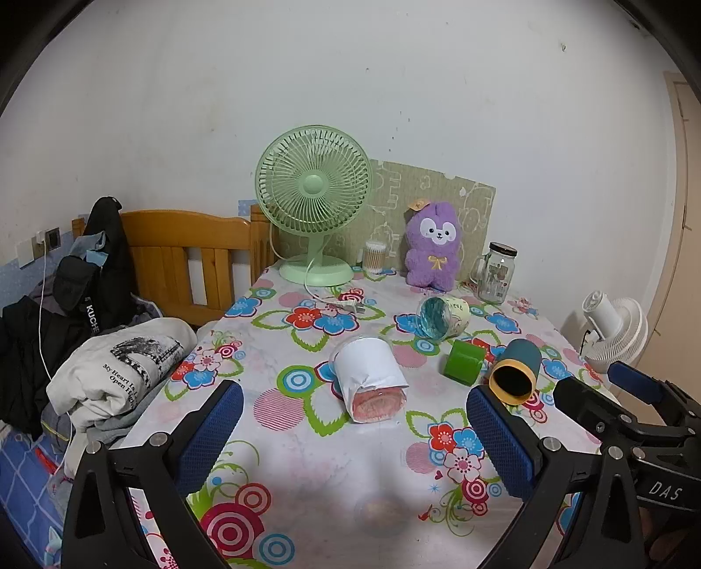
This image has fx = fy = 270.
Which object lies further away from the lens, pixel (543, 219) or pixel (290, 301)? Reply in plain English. Farther: pixel (543, 219)
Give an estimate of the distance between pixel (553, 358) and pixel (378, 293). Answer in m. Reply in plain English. Around 0.392 meters.
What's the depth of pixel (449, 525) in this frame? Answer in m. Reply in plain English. I'd say 0.161 meters.
